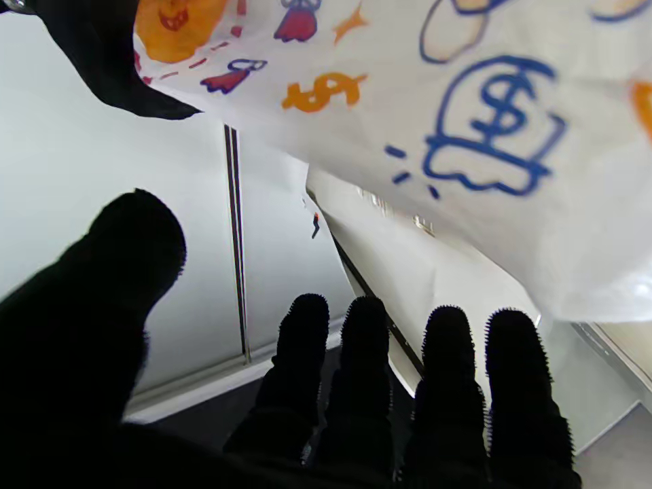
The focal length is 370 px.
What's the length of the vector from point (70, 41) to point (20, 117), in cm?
approx. 61.6 cm

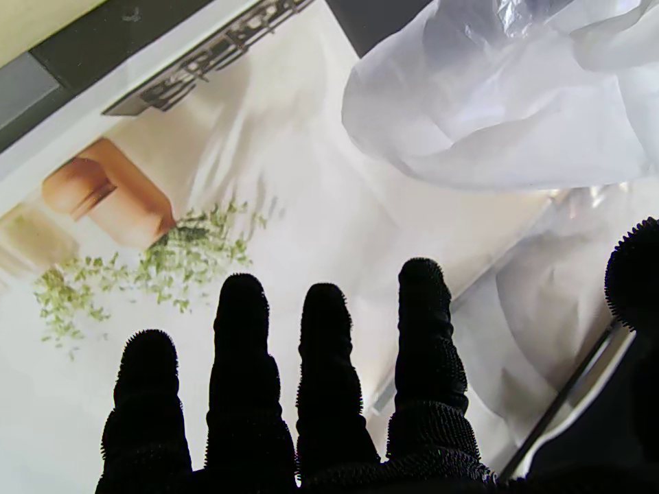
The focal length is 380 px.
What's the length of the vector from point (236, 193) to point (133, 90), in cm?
approx. 18.2 cm

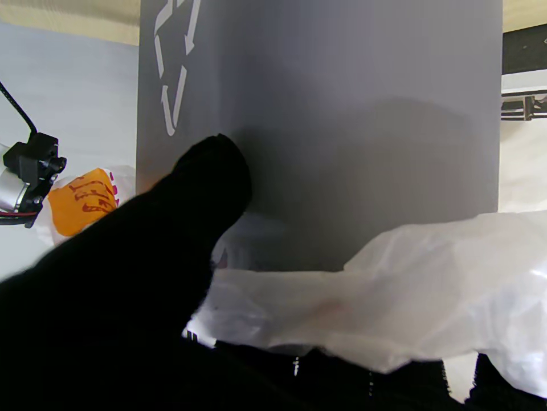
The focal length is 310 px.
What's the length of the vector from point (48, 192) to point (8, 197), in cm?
approx. 3.4 cm

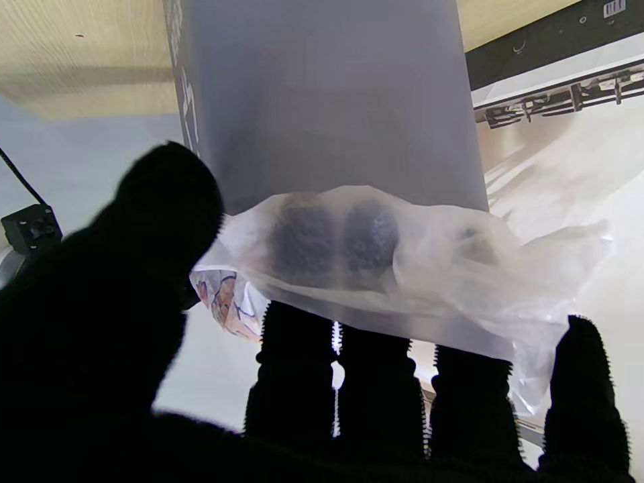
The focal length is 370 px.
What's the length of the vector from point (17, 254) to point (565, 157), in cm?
approx. 64.7 cm

